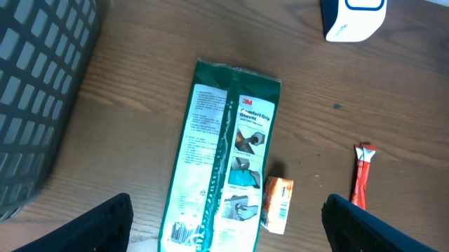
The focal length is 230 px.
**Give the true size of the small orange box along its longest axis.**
2.9 inches

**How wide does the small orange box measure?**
1.4 inches

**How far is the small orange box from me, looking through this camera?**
12.6 inches

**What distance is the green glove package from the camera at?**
12.2 inches

